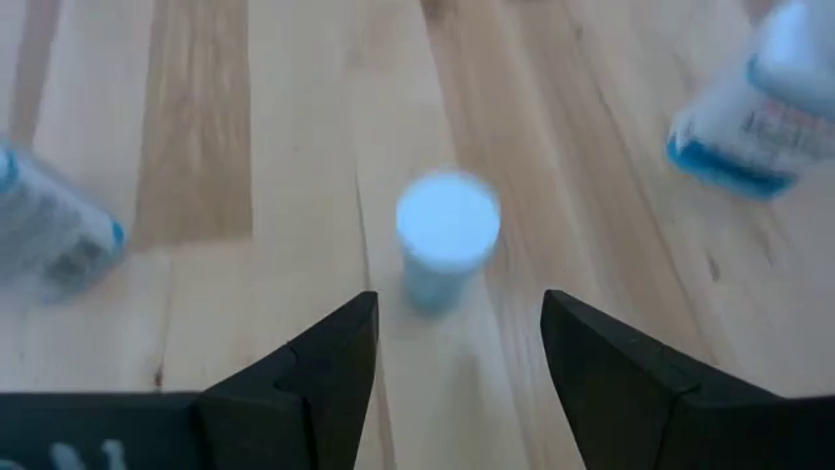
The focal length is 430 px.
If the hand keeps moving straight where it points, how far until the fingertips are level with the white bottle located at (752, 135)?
around 66 millimeters

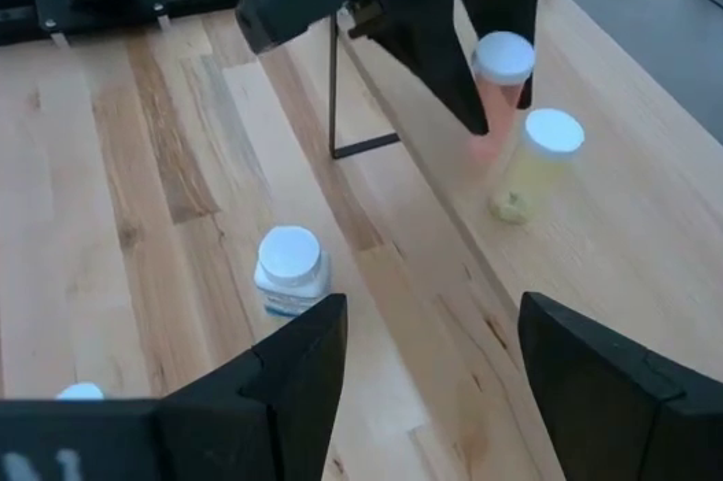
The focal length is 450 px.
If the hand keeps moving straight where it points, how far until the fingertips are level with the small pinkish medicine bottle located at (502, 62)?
around 122 millimeters

